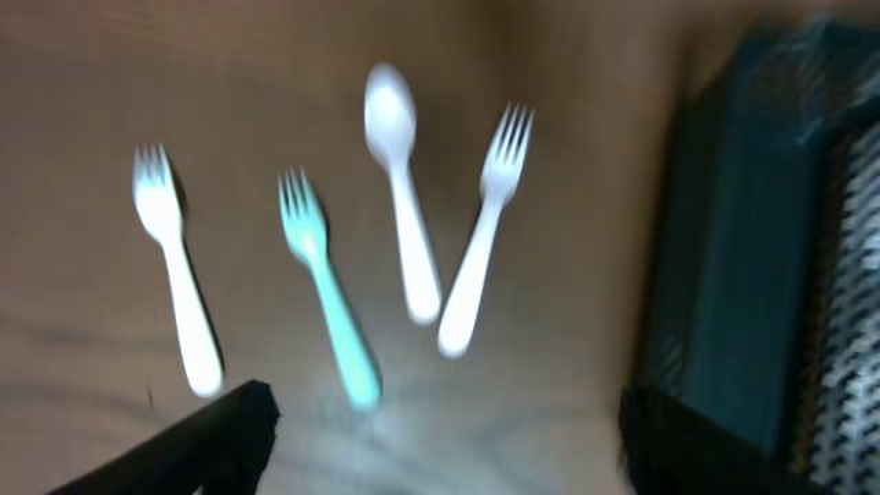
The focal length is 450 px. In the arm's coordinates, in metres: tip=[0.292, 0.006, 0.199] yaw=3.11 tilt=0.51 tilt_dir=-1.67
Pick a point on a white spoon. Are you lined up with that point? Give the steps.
White spoon: at (389, 107)
Going straight down, the gripper lands at: (429, 314)
Offset right in the picture ≈ -0.029 m
Offset up in the picture ≈ 0.138 m
Picture right, in the arm's axes = (cos(yaw), sin(yaw)) = (cos(3.11), sin(3.11)) = (-1.000, 0.032)
Picture up, in the arm's axes = (-sin(yaw), cos(yaw)) = (-0.032, -1.000)
Move = offset right · picture right + offset up · picture up = -0.029 · (-1.000, 0.032) + 0.138 · (-0.032, -1.000) = (0.025, -0.139) m
Goal = tip + move = (0.292, 0.006) + (0.025, -0.139) = (0.317, -0.133) m
Distance to move = √(0.025² + (-0.139)²) = 0.141 m
Lined up (within 0.02 m)? 0.141 ≥ 0.02, so no
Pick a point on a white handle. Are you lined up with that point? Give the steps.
White handle: at (462, 304)
Going straight down, the gripper lands at: (429, 314)
Offset right in the picture ≈ 0.022 m
Offset up in the picture ≈ 0.007 m
Picture right, in the arm's axes = (cos(yaw), sin(yaw)) = (cos(3.11), sin(3.11)) = (-1.000, 0.032)
Picture up, in the arm's axes = (-sin(yaw), cos(yaw)) = (-0.032, -1.000)
Move = offset right · picture right + offset up · picture up = 0.022 · (-1.000, 0.032) + 0.007 · (-0.032, -1.000) = (-0.022, -0.006) m
Goal = tip + move = (0.292, 0.006) + (-0.022, -0.006) = (0.270, 0.000) m
Distance to move = √((-0.022)² + (-0.006)²) = 0.023 m
Lined up (within 0.02 m)? 0.023 ≥ 0.02, so no
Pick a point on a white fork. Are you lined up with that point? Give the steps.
White fork: at (505, 157)
Going straight down, the gripper lands at: (429, 314)
Offset right in the picture ≈ 0.050 m
Offset up in the picture ≈ 0.107 m
Picture right, in the arm's axes = (cos(yaw), sin(yaw)) = (cos(3.11), sin(3.11)) = (-1.000, 0.032)
Picture up, in the arm's axes = (-sin(yaw), cos(yaw)) = (-0.032, -1.000)
Move = offset right · picture right + offset up · picture up = 0.050 · (-1.000, 0.032) + 0.107 · (-0.032, -1.000) = (-0.053, -0.105) m
Goal = tip + move = (0.292, 0.006) + (-0.053, -0.105) = (0.239, -0.099) m
Distance to move = √((-0.053)² + (-0.105)²) = 0.118 m
Lined up (within 0.02 m)? 0.118 ≥ 0.02, so no
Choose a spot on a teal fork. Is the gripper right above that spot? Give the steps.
Teal fork: at (300, 208)
Going straight down, the gripper lands at: (429, 314)
Offset right in the picture ≈ -0.086 m
Offset up in the picture ≈ 0.069 m
Picture right, in the arm's axes = (cos(yaw), sin(yaw)) = (cos(3.11), sin(3.11)) = (-1.000, 0.032)
Picture up, in the arm's axes = (-sin(yaw), cos(yaw)) = (-0.032, -1.000)
Move = offset right · picture right + offset up · picture up = -0.086 · (-1.000, 0.032) + 0.069 · (-0.032, -1.000) = (0.084, -0.072) m
Goal = tip + move = (0.292, 0.006) + (0.084, -0.072) = (0.376, -0.066) m
Distance to move = √(0.084² + (-0.072)²) = 0.111 m
Lined up (within 0.02 m)? 0.111 ≥ 0.02, so no
